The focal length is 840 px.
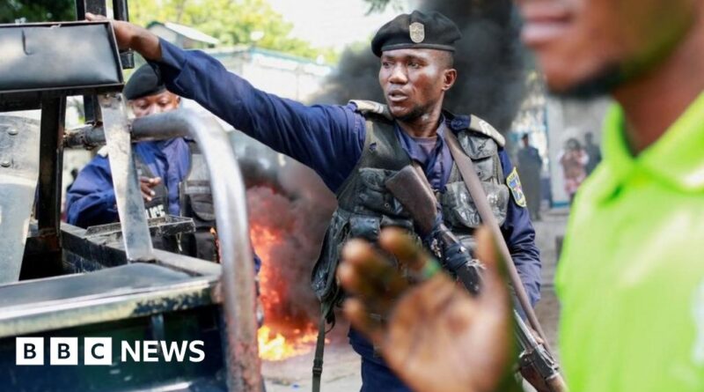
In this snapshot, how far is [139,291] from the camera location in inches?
69.9

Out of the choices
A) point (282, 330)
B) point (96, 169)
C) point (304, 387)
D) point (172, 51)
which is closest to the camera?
point (172, 51)

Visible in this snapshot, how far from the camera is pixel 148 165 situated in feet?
14.0

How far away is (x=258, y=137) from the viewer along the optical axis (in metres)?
3.07

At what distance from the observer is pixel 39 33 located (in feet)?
7.38

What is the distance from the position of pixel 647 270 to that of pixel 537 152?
1157 cm

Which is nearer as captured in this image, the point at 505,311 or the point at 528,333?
the point at 505,311

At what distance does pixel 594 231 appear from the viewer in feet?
3.66

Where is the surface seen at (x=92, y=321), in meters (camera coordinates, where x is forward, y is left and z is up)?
(1.72, 0.53, -0.25)

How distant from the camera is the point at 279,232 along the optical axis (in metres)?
7.69

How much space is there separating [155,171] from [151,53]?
1695mm

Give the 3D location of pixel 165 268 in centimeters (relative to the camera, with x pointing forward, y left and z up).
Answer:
(203, 45, -17)

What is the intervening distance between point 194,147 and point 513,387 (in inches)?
146

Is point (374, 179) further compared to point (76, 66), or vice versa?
point (374, 179)

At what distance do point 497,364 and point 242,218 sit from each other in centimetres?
84

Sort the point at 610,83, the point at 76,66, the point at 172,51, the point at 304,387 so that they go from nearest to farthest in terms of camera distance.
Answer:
1. the point at 610,83
2. the point at 76,66
3. the point at 172,51
4. the point at 304,387

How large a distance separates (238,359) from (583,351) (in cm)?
88

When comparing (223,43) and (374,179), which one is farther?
(223,43)

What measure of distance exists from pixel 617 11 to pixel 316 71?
563 inches

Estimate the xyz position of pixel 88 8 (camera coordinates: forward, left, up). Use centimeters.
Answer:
(301, 94, 67)

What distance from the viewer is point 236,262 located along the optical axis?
1.73m

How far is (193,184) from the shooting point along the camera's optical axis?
4.29 meters

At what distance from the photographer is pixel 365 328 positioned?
109 cm
